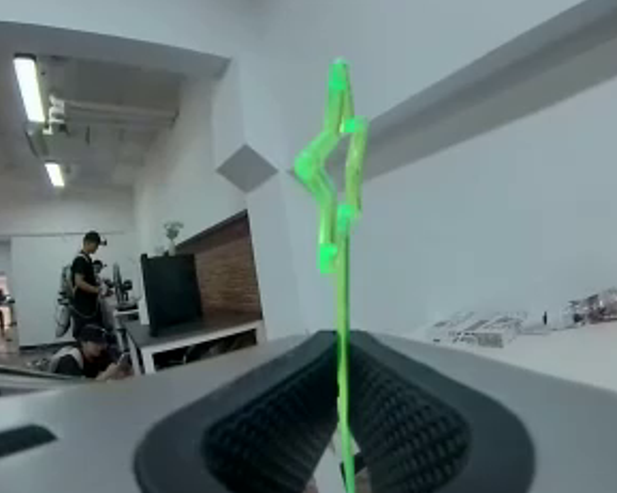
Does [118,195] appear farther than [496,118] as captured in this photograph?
Yes

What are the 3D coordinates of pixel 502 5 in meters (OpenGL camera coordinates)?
(0.486, 0.586, -0.570)

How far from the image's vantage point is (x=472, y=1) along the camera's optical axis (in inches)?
24.71

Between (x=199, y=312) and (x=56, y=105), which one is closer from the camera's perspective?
(x=199, y=312)

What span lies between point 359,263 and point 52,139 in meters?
4.681

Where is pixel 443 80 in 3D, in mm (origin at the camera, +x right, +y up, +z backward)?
(377, 457, -768)

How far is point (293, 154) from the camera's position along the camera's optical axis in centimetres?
140.6

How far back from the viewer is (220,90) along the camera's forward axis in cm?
160.3

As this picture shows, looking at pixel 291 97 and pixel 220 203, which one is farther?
pixel 220 203

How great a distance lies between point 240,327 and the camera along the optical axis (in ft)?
6.628

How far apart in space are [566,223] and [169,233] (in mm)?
2488

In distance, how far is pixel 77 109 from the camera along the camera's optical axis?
9.254 feet

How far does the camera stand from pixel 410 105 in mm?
923

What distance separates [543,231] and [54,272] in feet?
23.759

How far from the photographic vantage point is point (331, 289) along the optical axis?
151.6 centimetres

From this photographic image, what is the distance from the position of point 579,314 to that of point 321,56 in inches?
49.43

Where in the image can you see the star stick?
(338, 195)

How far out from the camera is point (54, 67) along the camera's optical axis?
2.615m
